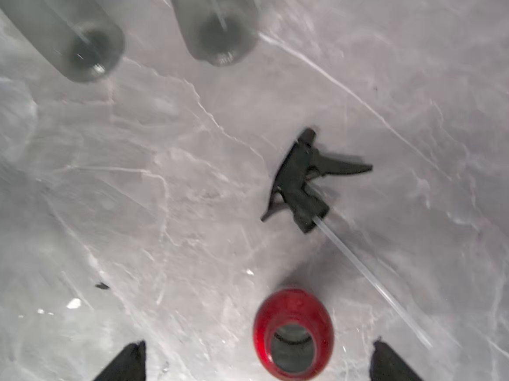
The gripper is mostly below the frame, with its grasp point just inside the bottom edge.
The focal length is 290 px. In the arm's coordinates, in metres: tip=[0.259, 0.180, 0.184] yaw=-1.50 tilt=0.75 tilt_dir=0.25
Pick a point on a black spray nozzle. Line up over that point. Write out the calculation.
Black spray nozzle: at (304, 181)
Spot straight below the gripper: (281, 309)
Error right in the image ≈ 0.025 m
Error up in the image ≈ 0.107 m
Image right, in the arm's axes = (cos(yaw), sin(yaw)) = (cos(-1.50), sin(-1.50)) = (0.071, -0.997)
Image up, in the arm's axes = (-sin(yaw), cos(yaw)) = (0.997, 0.071)
Move = error right * image right + error up * image up = 0.025 * (0.071, -0.997) + 0.107 * (0.997, 0.071) = (0.108, -0.017) m
Goal = tip + move = (0.259, 0.180) + (0.108, -0.017) = (0.367, 0.163) m
Length of the move = sqrt(0.108^2 + (-0.017)^2) = 0.109 m
Lined up to begin with (within 0.02 m)? 0.109 >= 0.02, so no
